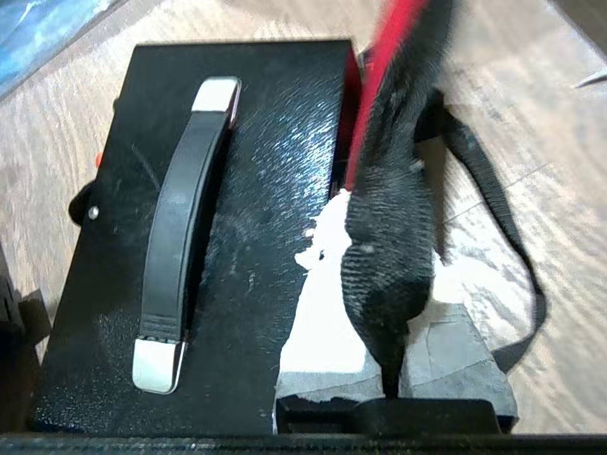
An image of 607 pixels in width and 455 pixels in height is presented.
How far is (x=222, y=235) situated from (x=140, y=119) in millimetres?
113

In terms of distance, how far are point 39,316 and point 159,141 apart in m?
0.305

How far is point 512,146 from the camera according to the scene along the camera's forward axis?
1.261 feet

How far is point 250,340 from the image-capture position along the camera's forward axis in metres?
0.219

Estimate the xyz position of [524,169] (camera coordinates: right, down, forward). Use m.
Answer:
(0.213, -0.056, 0.375)

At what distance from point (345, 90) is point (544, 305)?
0.254 metres

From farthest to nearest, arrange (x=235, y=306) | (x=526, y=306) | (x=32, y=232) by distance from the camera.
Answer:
1. (x=32, y=232)
2. (x=526, y=306)
3. (x=235, y=306)

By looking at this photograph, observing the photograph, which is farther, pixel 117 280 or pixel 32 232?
pixel 32 232

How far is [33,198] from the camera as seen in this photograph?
0.513 meters

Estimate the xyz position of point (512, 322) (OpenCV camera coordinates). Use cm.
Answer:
(18.2, 8.3, 33.9)

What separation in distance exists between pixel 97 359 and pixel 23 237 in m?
0.337

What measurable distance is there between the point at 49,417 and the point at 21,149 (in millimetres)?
421

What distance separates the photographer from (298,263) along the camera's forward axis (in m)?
0.226

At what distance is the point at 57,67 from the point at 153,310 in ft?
1.620

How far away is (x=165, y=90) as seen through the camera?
287 millimetres

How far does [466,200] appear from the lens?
38.0 cm

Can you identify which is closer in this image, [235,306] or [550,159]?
[235,306]

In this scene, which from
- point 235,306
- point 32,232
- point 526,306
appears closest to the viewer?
point 235,306

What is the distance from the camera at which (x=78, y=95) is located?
54.4 centimetres

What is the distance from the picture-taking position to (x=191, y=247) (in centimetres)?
23.0

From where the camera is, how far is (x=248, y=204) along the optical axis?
0.240 m

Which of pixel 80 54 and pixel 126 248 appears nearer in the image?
pixel 126 248

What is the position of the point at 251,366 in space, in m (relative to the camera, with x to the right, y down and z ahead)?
(-0.027, 0.073, 0.216)
